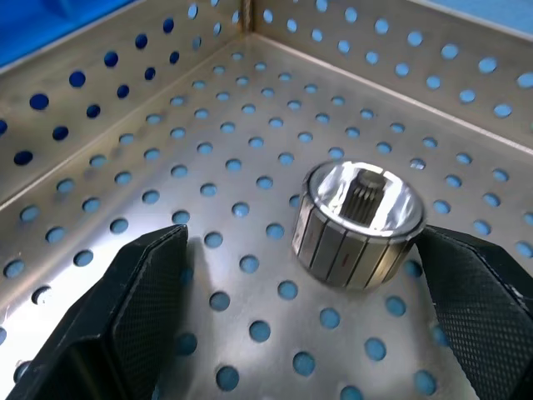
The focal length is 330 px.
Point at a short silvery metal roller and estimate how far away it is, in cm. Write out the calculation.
Location: (361, 217)
Opposite edges: (347, 287), (371, 165)
Span in pixels = √((371 - 347)² + (287 - 165)²) = 124 px
Actual span ≈ 3.6 cm
Distance = focal length · actual span / span in pixels = 330 · 3.6 / 124 = 9.6 cm
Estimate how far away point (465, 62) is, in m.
0.130
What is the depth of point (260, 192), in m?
0.118
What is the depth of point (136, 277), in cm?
6.9
